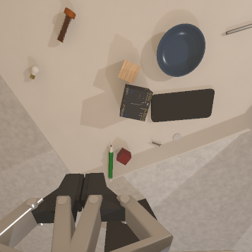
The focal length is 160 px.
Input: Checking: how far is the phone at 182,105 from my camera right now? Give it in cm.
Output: 45 cm
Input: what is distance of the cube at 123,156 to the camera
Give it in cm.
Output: 47 cm
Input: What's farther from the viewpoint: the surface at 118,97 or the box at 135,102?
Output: the surface at 118,97
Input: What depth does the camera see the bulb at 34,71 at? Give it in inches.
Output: 15 in
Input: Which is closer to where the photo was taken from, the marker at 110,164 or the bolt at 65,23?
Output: the bolt
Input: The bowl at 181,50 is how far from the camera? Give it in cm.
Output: 41 cm
